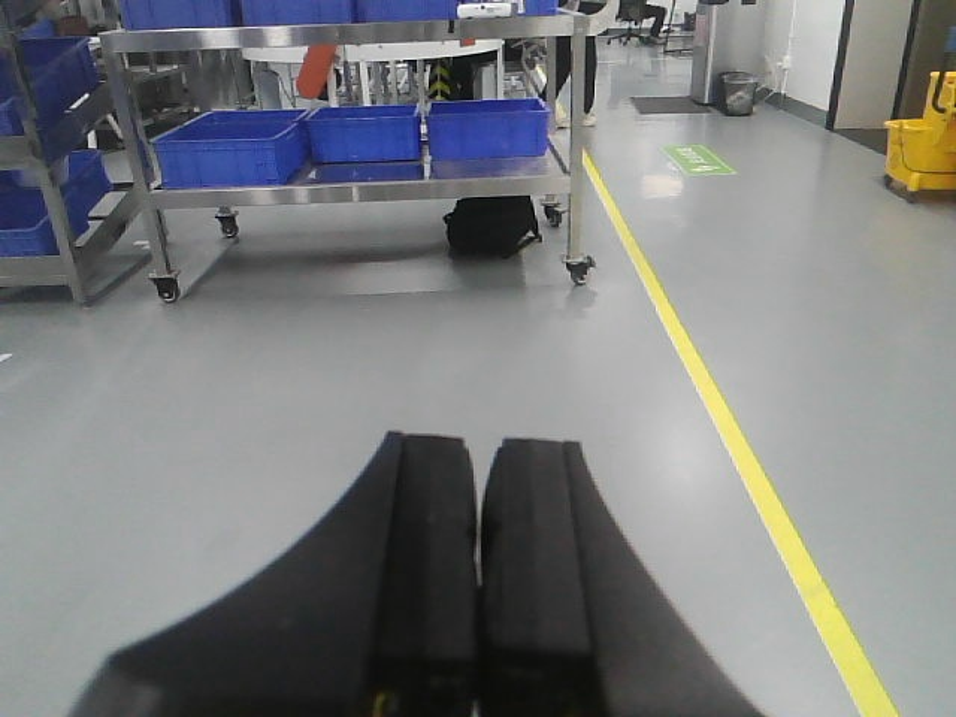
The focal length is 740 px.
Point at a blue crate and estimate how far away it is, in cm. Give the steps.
Position in the image: (244, 148)
Endpoints: (157, 150), (307, 146)
Apparent size = sqrt((307 - 157)**2 + (150 - 146)**2) = 150 px
Physical size ~ 51.4 cm
Depth = focal length * physical size / apparent size = 740 * 51.4 / 150 = 253.6 cm
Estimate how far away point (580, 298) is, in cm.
247.7
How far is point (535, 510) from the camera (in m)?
0.10
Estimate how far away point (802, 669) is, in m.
1.16
